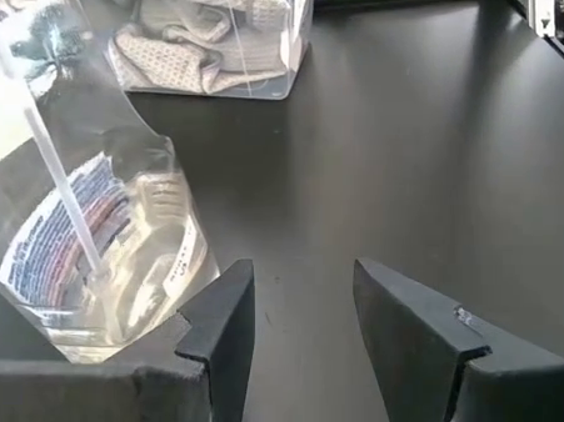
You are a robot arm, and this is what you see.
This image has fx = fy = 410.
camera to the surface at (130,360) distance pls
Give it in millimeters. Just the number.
57

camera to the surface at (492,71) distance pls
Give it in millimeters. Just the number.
415

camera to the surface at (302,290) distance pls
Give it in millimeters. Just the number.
259

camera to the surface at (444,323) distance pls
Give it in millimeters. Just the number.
70

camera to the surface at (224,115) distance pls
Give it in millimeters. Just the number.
391

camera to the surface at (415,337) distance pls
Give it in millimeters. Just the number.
72

